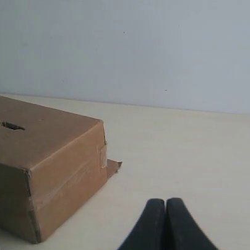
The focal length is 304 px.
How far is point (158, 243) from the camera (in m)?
0.085
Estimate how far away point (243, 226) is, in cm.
39.2
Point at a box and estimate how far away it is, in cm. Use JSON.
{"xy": [33, 168], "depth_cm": 31.6}
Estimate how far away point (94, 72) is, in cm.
69.1
